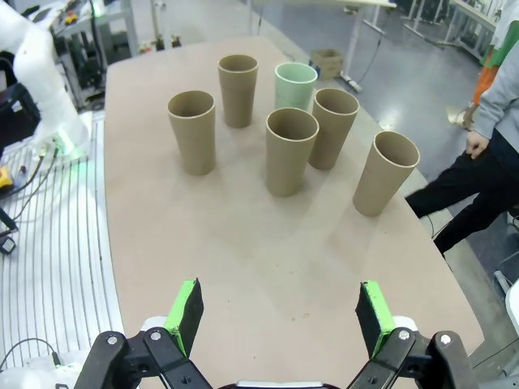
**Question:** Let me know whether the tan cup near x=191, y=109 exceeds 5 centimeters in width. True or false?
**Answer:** True

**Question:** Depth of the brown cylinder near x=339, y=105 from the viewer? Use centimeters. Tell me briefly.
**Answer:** Roughly 54.6 centimeters from the viewpoint.

